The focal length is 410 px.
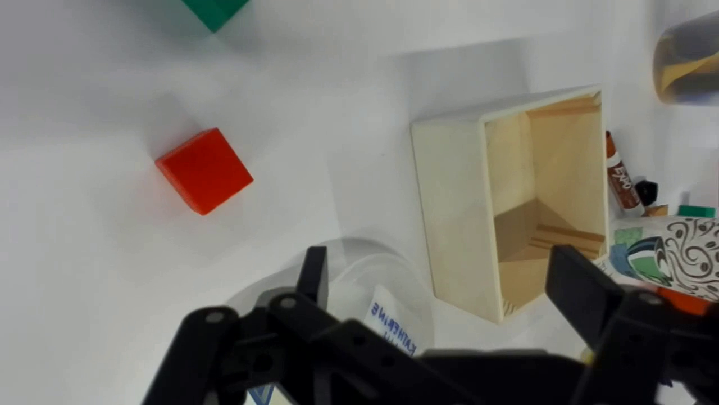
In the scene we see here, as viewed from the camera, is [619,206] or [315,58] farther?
[619,206]

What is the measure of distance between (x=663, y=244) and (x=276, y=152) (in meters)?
0.38

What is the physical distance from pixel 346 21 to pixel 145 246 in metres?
0.17

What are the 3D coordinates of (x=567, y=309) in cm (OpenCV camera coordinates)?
(7.2, 3.6, 14.5)

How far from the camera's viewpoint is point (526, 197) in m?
0.36

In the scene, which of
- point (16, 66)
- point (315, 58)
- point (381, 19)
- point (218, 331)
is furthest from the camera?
point (381, 19)

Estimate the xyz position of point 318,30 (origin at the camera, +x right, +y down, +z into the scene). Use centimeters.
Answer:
(-2.6, -10.0, 23.6)

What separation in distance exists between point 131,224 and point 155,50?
0.273 feet

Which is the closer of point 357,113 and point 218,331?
point 218,331

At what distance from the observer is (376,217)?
274 mm

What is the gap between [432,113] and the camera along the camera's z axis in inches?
11.40

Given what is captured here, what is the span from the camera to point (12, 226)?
173mm

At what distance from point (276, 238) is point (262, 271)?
0.067 ft

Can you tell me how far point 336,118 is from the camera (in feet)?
0.82

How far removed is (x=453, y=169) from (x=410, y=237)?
0.203 ft

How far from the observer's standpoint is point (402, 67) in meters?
0.27

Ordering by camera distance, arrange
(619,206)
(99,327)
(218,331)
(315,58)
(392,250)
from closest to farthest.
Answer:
(218,331), (99,327), (315,58), (392,250), (619,206)

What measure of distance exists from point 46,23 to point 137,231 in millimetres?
95

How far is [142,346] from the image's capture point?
20.5cm

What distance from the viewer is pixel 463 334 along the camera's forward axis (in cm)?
33.5

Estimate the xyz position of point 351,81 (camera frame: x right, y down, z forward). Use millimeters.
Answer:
(-7, -76, 252)

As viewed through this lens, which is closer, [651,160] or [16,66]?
[16,66]

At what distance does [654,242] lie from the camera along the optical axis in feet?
1.33
